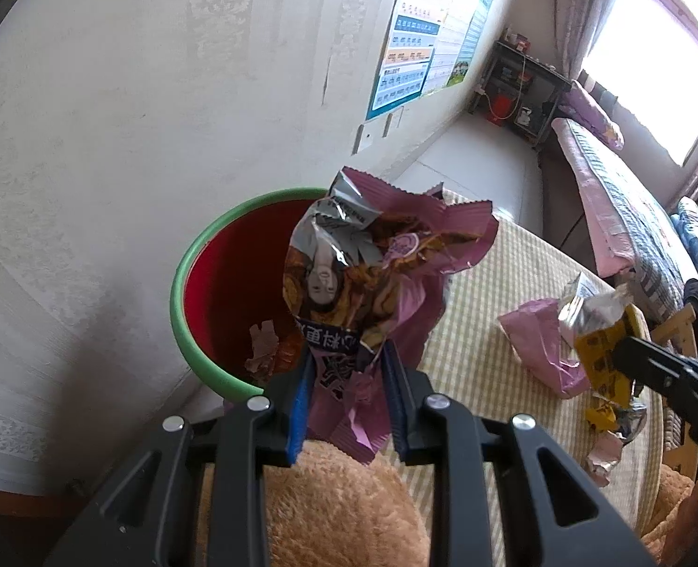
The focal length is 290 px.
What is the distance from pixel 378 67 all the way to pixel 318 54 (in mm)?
233

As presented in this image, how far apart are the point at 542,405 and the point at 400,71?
2.556 ft

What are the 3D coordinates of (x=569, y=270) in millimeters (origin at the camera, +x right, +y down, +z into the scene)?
(368, -19, 379)

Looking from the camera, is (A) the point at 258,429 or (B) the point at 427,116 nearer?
(A) the point at 258,429

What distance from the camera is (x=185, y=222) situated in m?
0.333

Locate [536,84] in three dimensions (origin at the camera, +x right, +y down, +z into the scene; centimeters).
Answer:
(162.7, -171.2, 163.4)

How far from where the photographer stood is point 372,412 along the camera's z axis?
0.386 ft

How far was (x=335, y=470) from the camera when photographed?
0.459 ft

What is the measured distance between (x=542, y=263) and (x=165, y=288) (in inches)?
22.25

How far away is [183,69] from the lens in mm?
190

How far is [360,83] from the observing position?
49.1cm

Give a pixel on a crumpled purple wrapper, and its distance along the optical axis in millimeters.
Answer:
(376, 273), 100 millimeters

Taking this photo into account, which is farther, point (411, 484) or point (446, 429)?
point (411, 484)

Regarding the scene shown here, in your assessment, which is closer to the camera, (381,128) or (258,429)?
(258,429)

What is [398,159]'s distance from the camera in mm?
1063

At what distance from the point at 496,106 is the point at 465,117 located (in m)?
0.375

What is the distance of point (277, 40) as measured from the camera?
0.259 m

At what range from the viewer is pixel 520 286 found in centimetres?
33.4

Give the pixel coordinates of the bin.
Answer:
(198, 273)
